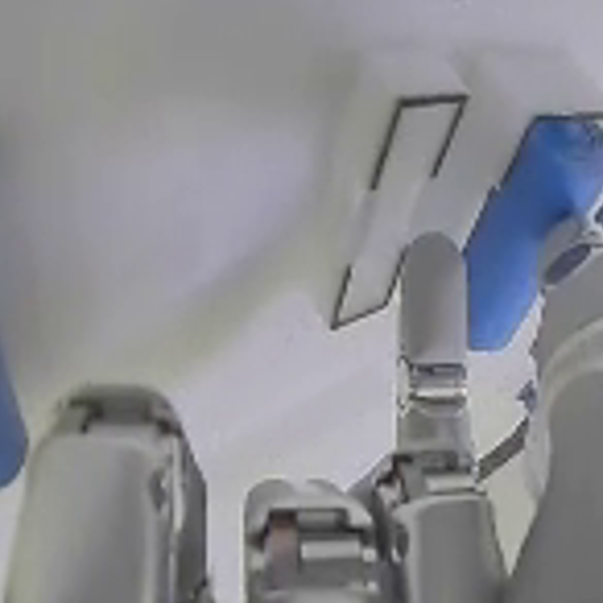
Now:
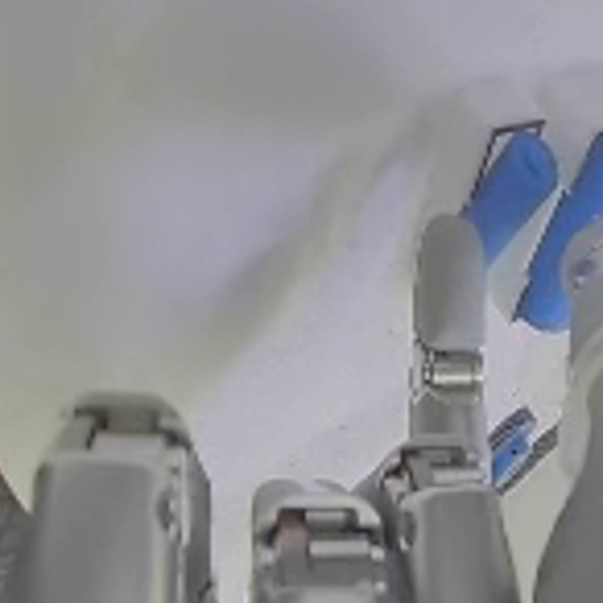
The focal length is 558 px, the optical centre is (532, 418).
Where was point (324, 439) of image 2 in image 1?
[220, 461]
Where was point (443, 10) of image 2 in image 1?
out of view
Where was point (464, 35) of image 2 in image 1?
out of view
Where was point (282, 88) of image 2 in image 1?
[132, 28]
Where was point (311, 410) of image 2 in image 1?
[201, 429]
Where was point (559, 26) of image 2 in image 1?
out of view
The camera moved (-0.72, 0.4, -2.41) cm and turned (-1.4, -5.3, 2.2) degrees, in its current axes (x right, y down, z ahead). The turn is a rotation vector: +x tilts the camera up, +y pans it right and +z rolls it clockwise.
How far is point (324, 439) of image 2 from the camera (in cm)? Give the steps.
In image 1: (220, 461)
Lens distortion: too large to triangulate
Depth by eye ≈ 18.4 cm
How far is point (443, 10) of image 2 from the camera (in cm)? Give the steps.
In image 1: out of view, so can't triangulate
Depth by eye ≈ 10.0 cm
